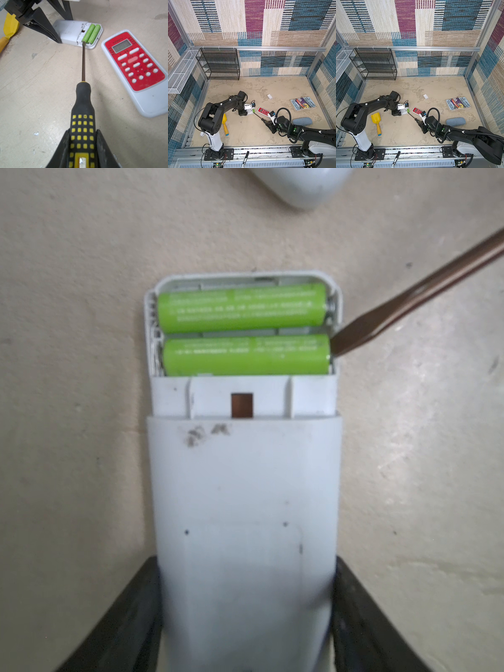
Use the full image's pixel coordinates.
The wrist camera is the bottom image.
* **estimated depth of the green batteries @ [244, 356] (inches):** 2.8
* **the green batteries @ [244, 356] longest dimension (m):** 0.043
